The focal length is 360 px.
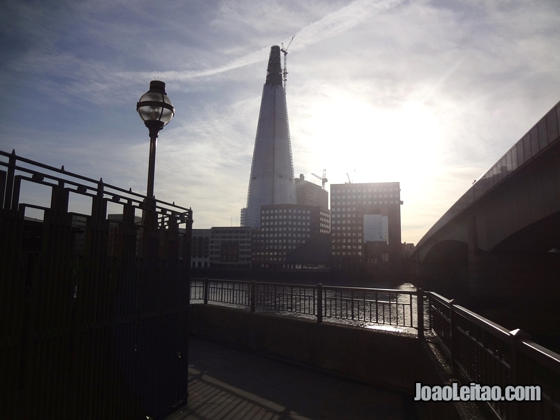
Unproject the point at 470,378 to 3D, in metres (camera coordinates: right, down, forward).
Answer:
(2.20, 1.95, 4.21)

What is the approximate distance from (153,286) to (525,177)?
1926 cm

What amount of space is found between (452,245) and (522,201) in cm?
2683

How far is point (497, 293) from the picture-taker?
2892 cm

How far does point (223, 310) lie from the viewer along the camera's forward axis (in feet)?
36.4

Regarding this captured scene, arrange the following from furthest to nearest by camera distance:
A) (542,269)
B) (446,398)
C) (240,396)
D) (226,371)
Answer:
(542,269)
(226,371)
(240,396)
(446,398)

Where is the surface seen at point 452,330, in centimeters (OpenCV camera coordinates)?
(248, 174, 525)

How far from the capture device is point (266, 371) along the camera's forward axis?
8.20 metres

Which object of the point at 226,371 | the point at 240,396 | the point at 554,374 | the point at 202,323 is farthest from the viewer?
the point at 202,323

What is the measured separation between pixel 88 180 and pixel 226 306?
25.2ft

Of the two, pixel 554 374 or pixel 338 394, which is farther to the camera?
pixel 338 394

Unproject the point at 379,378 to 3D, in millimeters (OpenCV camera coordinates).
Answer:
(2056, 3475, 7508)

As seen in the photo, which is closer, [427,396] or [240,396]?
[427,396]

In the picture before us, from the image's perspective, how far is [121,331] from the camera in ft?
16.4

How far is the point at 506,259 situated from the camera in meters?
29.7

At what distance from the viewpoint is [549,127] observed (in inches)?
532

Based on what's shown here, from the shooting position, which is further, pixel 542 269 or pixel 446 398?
pixel 542 269

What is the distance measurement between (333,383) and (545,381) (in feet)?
18.0

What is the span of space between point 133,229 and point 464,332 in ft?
15.5

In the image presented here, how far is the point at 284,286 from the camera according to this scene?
10773 mm

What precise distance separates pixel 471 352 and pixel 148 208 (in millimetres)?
4902

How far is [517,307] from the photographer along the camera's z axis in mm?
28219

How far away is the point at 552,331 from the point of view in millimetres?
25750
